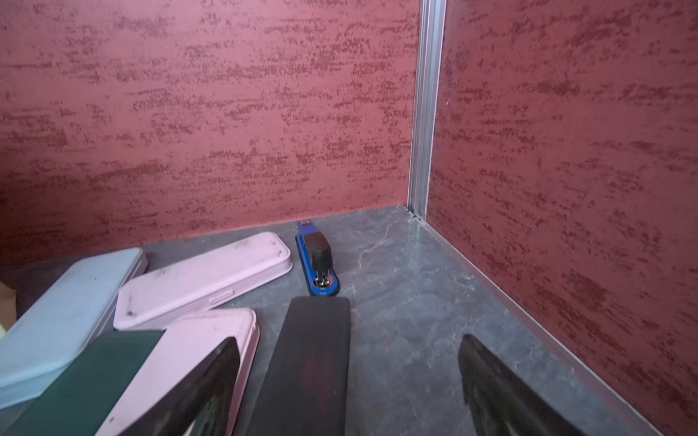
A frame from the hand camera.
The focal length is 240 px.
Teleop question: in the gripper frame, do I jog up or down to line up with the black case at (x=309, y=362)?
Down.
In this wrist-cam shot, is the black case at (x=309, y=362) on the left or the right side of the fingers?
Left.
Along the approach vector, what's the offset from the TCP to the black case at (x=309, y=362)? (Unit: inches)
3.0 inches.
